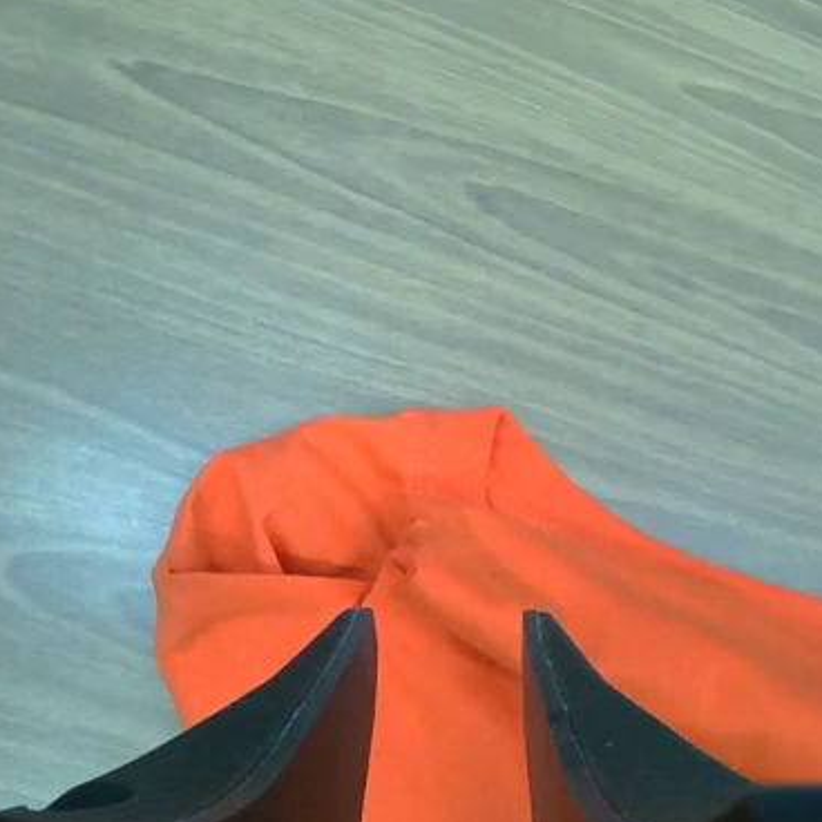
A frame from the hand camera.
> What is the Euclidean distance from the gripper fingertips to the orange fabric near (429, 519)? Roughly is fine.
Approx. 106 mm.
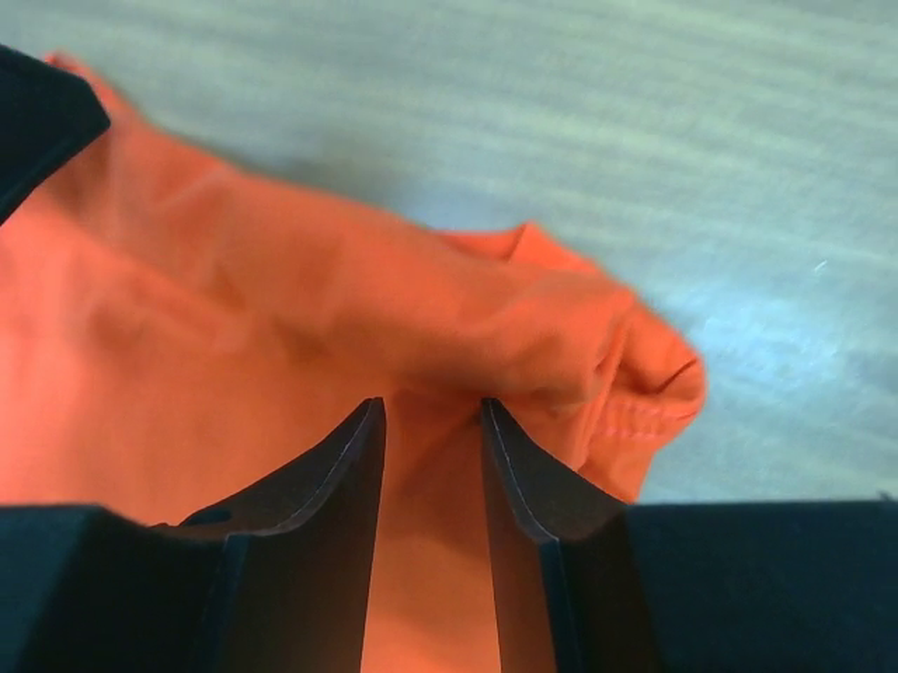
> What is the Euclidean distance from the gripper fingertips to the orange fabric near (201, 311)? Roughly is fine.
Approx. 92 mm.
